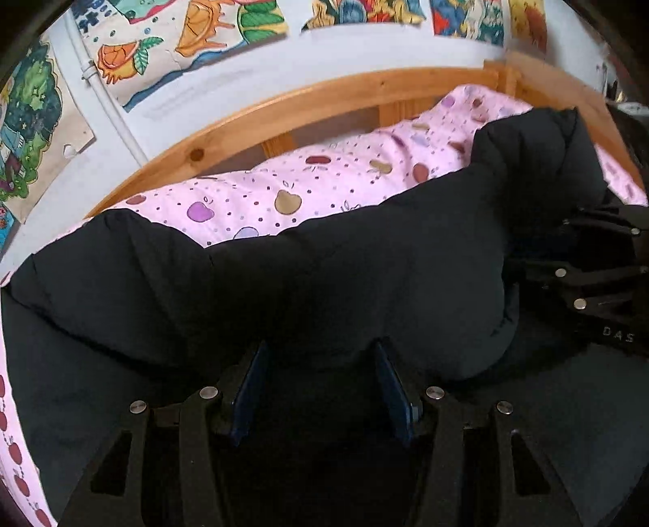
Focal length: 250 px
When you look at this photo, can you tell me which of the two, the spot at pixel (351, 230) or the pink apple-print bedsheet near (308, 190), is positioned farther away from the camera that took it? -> The farther one is the pink apple-print bedsheet near (308, 190).
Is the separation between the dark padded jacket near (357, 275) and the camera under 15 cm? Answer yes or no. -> Yes.
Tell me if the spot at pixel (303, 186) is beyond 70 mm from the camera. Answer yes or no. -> Yes.
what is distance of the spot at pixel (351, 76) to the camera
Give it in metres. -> Approximately 0.264 m.
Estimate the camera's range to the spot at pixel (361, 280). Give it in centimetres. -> Looks like 10.8 cm.
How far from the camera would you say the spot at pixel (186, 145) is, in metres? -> I'd estimate 0.254 m.
